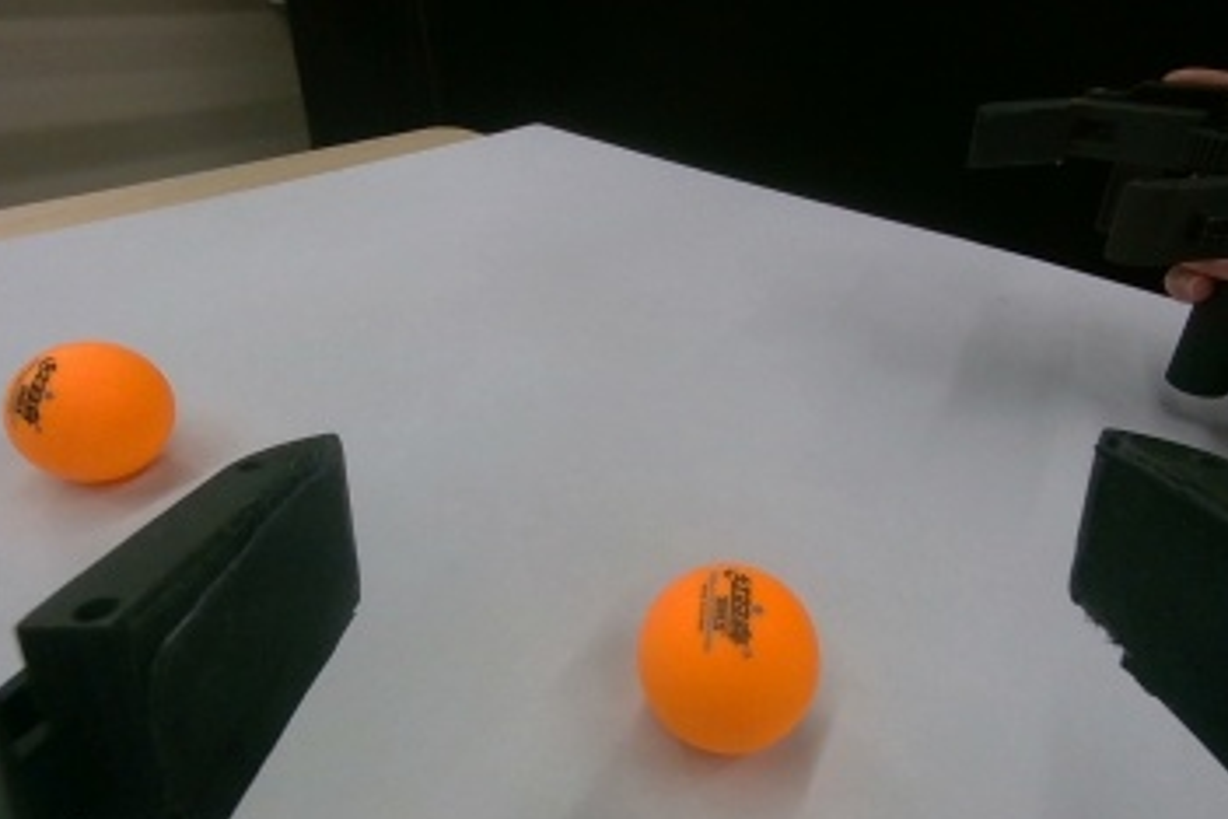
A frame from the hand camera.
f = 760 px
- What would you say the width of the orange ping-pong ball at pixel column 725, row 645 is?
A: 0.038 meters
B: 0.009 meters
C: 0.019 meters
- A
